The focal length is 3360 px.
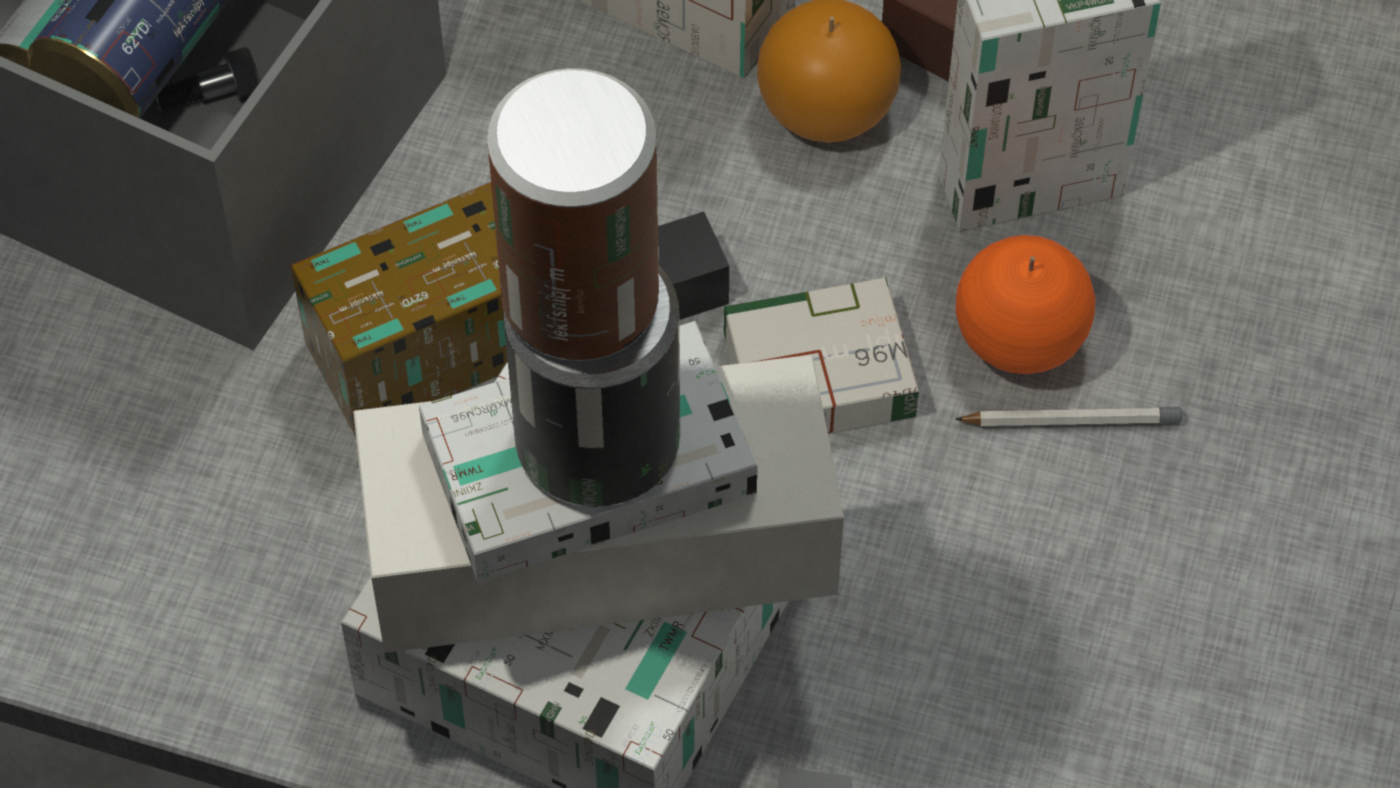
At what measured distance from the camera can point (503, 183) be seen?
1.305 m

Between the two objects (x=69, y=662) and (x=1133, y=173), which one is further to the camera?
(x=1133, y=173)

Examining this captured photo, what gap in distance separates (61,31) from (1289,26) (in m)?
0.667

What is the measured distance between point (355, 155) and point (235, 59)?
0.099 meters

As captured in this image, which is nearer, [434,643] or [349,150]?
[434,643]

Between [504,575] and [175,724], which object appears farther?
[175,724]

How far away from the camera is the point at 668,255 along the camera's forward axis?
5.671 feet

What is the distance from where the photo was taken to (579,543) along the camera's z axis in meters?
1.501

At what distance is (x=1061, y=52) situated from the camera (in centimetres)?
166.3

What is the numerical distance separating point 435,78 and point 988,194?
0.309m

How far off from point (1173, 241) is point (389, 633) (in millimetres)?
495

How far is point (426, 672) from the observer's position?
1572 mm

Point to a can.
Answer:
(575, 212)

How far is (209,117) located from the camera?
5.953 feet

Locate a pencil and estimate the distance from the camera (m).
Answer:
[1075,416], 1.712 m

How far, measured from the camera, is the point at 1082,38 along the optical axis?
165.7cm

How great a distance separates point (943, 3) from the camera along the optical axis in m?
1.799

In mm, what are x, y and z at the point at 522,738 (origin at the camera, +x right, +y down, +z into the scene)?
(-84, 162, 1580)

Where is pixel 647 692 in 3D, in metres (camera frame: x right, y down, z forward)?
(-0.024, 0.138, 1.554)
